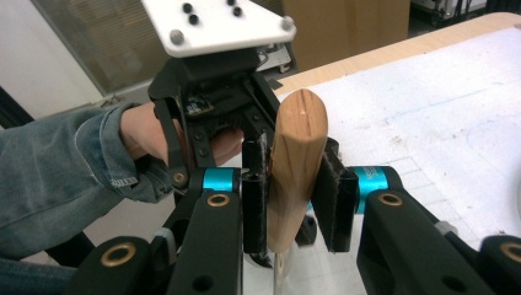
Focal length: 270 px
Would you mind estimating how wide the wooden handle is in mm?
15 mm.
